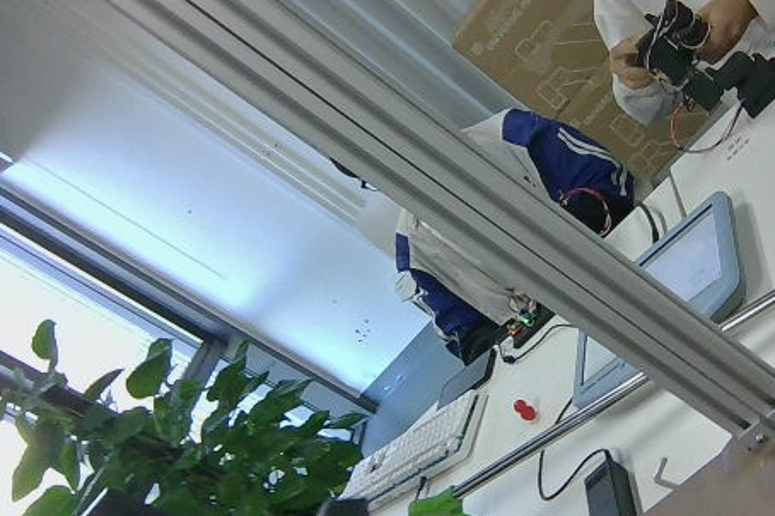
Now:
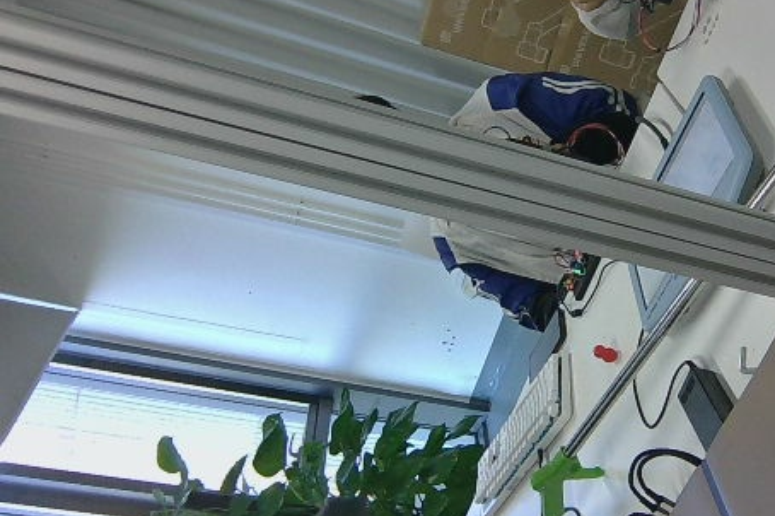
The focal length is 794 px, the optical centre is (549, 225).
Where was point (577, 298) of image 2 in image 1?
[515, 345]
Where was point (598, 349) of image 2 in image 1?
[519, 403]
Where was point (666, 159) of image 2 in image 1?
[652, 251]
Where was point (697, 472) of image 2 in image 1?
out of view
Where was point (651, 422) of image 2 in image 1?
[546, 494]
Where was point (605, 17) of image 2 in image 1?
[639, 98]
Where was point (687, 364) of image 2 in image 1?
[603, 452]
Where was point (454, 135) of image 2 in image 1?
[498, 168]
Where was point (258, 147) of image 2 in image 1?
[311, 107]
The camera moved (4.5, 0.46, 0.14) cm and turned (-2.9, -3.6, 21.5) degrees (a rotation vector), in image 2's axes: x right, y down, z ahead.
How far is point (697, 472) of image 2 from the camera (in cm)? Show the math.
Same point in image 1: out of view, so can't triangulate
Estimated depth ~ 77.2 cm
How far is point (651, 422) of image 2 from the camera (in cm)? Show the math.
Same point in image 1: (546, 494)
Lens distortion: small
Corrected for the turn = (546, 494) rotated by (2.9, 3.6, -21.5) degrees = (685, 426)
Shift in x = 685 - 651 = 34 px
Pixels from centre = 685 - 549 = 136 px
Depth = (focal length * move right - pixels from centre * move ahead) / shift = (794 * 4.5 - 136 * 0.14) / 34 = (3573 - 19.04) / 34 = 3553.96 / 34 = 104.5 cm
